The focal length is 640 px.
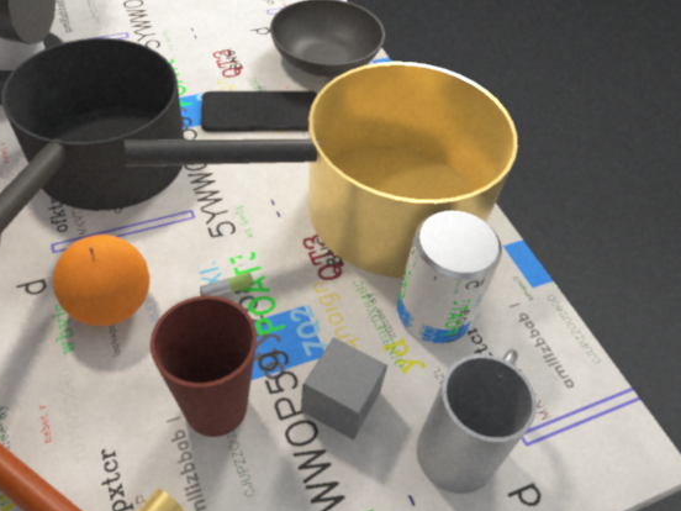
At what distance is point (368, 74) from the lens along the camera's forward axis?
67.7cm

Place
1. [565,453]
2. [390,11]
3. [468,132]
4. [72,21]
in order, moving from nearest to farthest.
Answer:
[565,453]
[468,132]
[72,21]
[390,11]

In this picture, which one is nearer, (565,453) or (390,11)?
(565,453)

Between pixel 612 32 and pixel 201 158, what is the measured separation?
2.31 meters

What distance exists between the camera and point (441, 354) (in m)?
0.60

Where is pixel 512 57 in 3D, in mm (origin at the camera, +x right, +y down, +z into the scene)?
(607, -698, 2276)

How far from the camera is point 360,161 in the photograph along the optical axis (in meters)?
0.74

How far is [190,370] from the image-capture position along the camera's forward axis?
0.53 metres

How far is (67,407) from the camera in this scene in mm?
538

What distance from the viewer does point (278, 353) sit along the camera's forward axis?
585 mm

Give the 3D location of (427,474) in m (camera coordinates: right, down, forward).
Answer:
(0.071, 0.178, 0.523)

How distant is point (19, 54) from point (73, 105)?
0.273 feet

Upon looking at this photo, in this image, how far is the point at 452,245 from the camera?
1.759ft

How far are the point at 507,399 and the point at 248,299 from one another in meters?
0.26

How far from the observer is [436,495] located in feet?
1.70

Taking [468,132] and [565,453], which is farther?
[468,132]

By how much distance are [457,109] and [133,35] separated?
0.46 m
